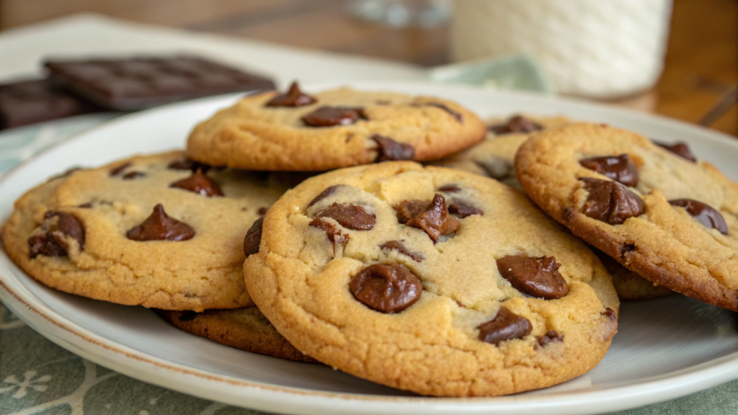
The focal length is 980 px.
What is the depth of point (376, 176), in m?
0.235
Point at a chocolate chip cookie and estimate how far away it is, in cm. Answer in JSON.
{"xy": [429, 283], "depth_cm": 20.7}
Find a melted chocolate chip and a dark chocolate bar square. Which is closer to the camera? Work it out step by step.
Melted chocolate chip: at (386, 287), depth: about 20.0 cm
Dark chocolate bar square: at (151, 81), depth: about 41.1 cm
Comparison: 20.0 < 41.1
Answer: melted chocolate chip
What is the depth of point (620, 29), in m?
0.436
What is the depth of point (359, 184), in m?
0.232
